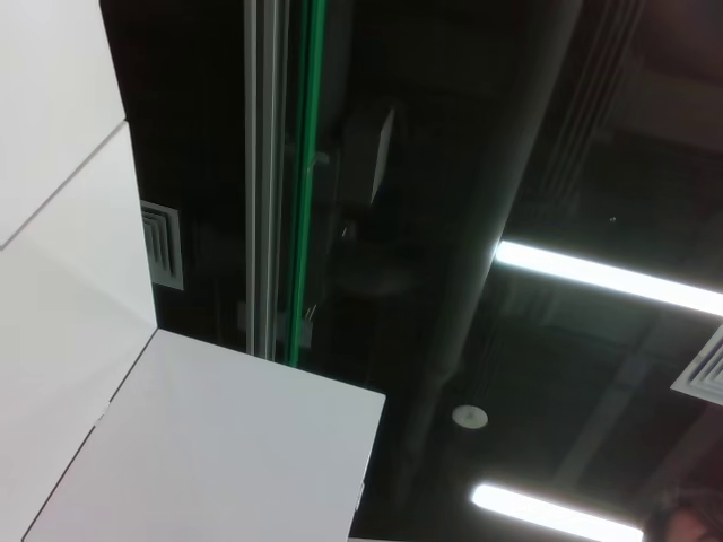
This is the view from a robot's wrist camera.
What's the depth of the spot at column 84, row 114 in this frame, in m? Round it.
It's 0.72 m away.
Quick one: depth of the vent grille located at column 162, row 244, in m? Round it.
2.58 m from the camera.
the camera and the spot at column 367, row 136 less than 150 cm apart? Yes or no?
No
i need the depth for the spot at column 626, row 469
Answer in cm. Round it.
I'd say 318 cm.
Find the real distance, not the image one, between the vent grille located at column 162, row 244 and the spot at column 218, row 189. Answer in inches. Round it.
Roughly 17 in in a straight line.
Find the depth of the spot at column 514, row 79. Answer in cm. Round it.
Looks like 182 cm.
